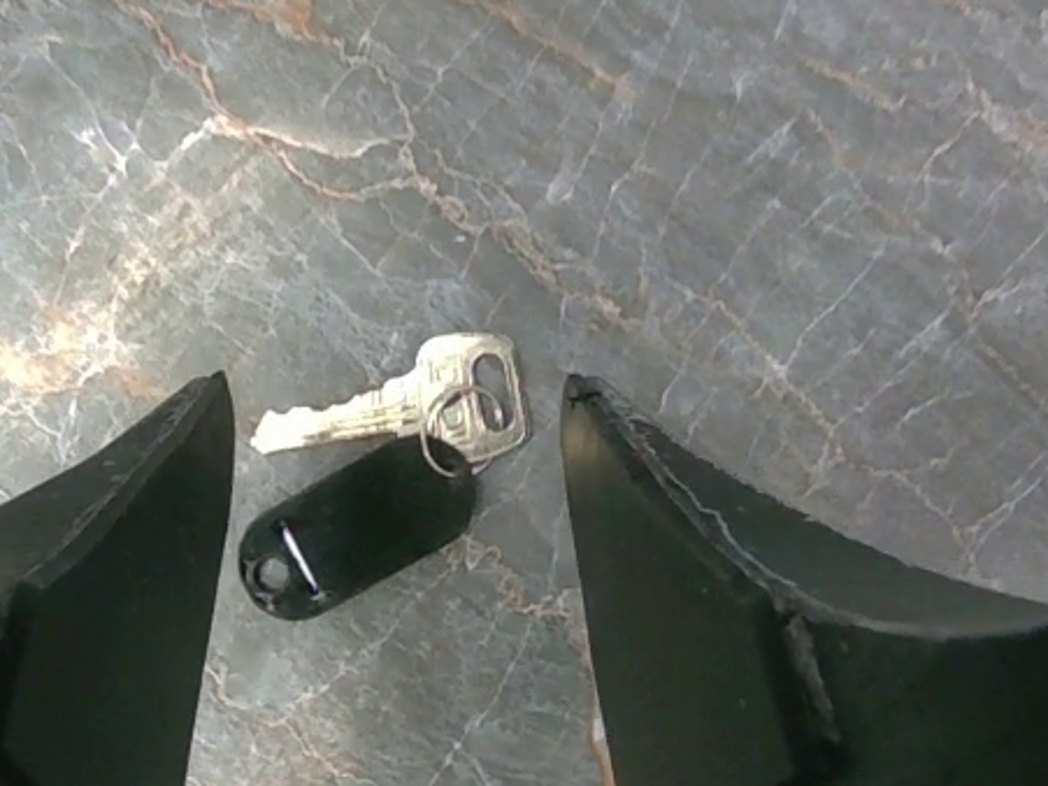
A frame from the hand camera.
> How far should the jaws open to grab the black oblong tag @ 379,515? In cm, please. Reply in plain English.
I'd put it at 2.2 centimeters.
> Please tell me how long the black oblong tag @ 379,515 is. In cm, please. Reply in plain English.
Best guess, 4.8 centimeters.
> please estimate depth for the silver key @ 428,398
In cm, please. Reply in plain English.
The camera is 19.4 centimeters from the silver key @ 428,398.
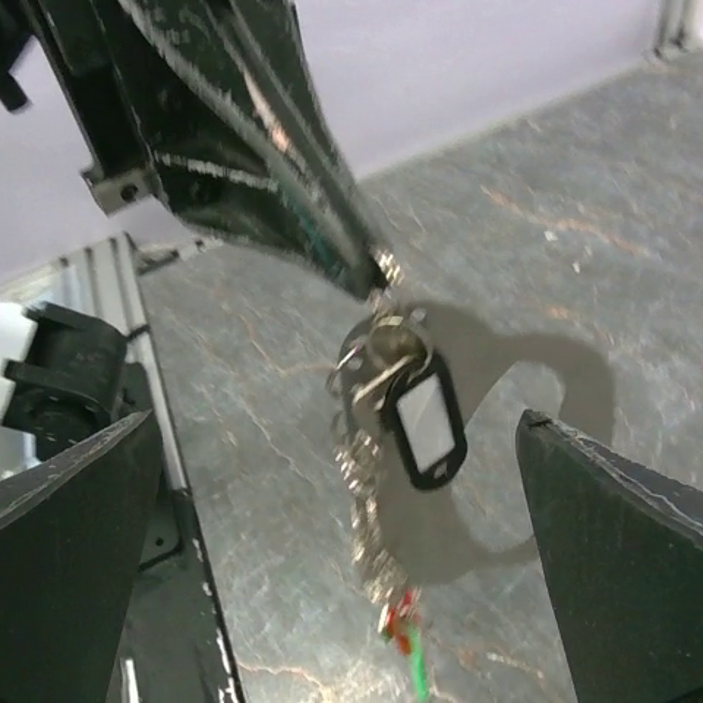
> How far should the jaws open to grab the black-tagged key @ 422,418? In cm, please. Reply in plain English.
I'd put it at 2.0 centimeters.
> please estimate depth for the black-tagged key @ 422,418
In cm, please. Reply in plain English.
The camera is 16.7 centimeters from the black-tagged key @ 422,418.
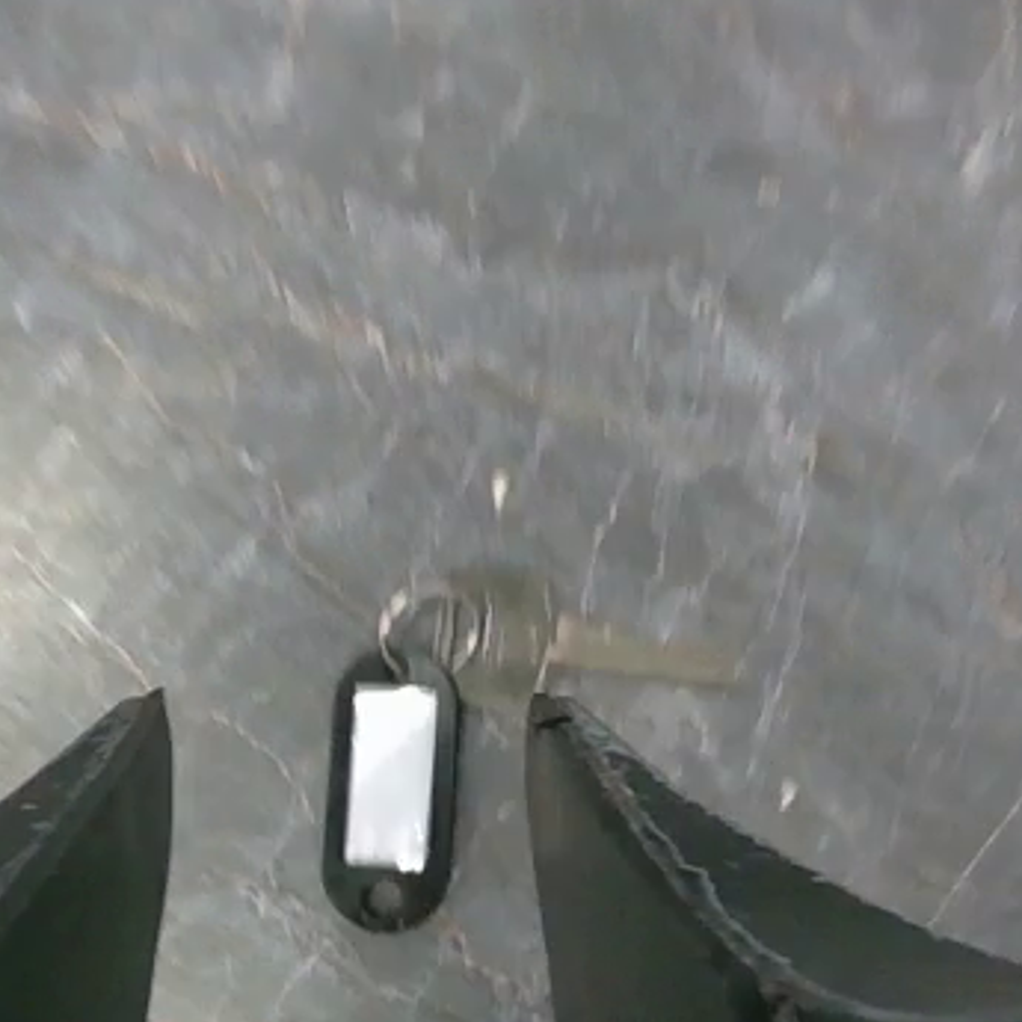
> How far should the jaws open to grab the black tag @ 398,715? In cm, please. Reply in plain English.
I'd put it at 2.2 centimeters.
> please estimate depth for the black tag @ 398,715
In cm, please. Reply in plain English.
The camera is 22.0 centimeters from the black tag @ 398,715.
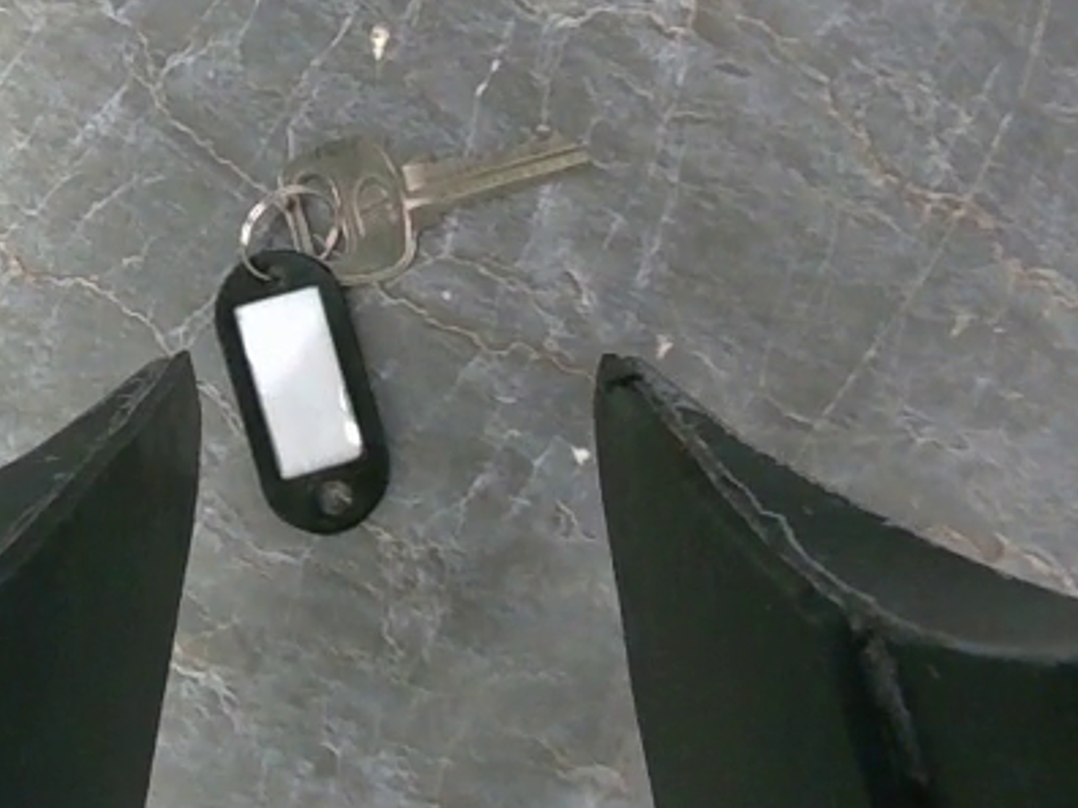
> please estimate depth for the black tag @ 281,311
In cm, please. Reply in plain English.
The camera is 19.5 centimeters from the black tag @ 281,311.
